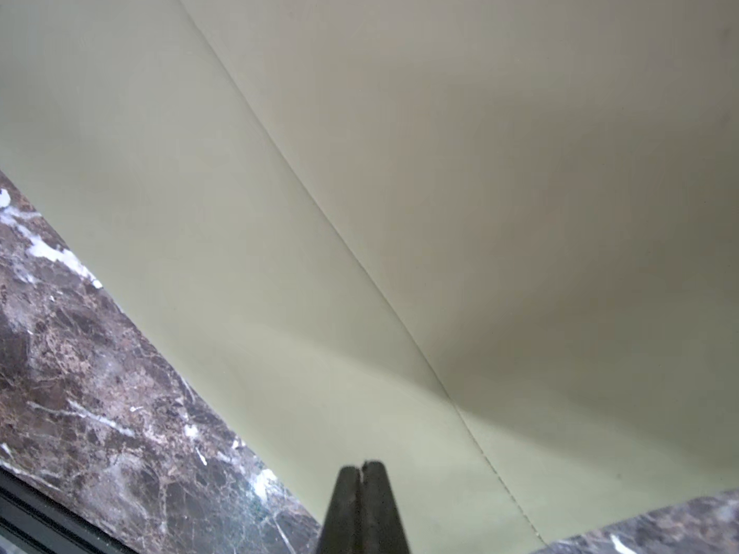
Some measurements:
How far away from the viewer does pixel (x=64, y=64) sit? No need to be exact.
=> about 14 cm
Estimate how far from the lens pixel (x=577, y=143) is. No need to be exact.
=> about 10 cm
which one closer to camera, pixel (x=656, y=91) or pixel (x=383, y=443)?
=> pixel (x=656, y=91)
